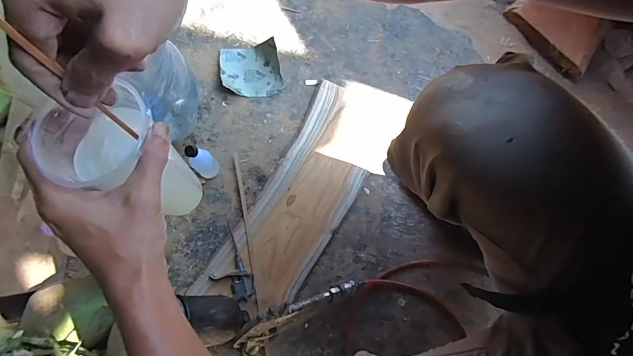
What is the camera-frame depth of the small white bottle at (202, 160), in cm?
69.0
